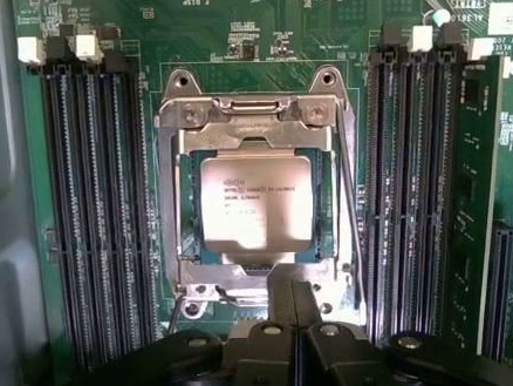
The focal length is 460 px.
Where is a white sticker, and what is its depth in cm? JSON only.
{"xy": [505, 14], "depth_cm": 17.0}
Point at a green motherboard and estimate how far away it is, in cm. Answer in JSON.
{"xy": [392, 38], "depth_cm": 15.4}
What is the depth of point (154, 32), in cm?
17.4
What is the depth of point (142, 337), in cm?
19.6
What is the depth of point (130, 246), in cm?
18.9
